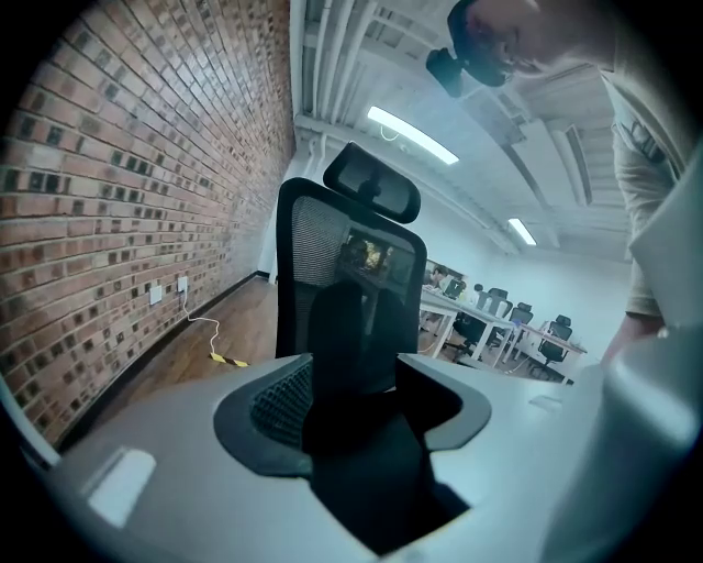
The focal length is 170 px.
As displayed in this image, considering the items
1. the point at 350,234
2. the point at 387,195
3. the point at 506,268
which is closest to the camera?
the point at 350,234

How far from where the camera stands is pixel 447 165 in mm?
2244

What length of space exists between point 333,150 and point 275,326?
262.3 cm

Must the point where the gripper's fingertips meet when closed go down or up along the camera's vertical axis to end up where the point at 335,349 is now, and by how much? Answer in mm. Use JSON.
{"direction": "down", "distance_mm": 107}

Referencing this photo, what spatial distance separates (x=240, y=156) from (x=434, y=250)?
358.1 centimetres

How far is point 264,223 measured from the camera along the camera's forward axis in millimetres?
2248

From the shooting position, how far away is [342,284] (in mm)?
376

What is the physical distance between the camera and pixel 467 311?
61.78 inches

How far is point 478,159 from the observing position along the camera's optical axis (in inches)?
71.11

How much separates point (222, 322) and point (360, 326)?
1390 mm

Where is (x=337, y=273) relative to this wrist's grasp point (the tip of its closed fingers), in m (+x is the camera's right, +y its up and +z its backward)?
(-0.046, 0.061, -0.266)

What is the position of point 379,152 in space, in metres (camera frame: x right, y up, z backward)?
(0.358, 1.787, -2.040)

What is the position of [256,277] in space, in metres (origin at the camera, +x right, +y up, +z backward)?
(-1.609, -0.019, -2.486)

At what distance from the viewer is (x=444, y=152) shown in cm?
149.1

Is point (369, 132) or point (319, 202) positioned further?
point (369, 132)

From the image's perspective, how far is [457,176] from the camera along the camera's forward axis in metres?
2.40

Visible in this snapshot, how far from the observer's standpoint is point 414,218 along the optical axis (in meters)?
0.54

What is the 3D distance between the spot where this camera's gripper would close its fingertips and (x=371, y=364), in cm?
35.1

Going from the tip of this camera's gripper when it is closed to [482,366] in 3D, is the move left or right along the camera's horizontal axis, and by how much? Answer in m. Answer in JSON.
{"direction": "right", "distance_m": 0.346}

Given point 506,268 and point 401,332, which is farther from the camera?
point 506,268

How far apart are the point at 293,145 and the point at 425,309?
114.66 inches

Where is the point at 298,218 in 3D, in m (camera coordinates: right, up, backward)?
(-0.120, 0.125, -0.333)

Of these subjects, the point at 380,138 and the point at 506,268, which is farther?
the point at 506,268

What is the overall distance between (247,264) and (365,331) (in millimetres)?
2246

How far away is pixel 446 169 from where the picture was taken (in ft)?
7.72

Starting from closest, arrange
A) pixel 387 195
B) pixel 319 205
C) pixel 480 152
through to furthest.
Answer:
pixel 319 205 < pixel 387 195 < pixel 480 152

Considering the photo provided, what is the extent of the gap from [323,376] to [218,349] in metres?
1.06
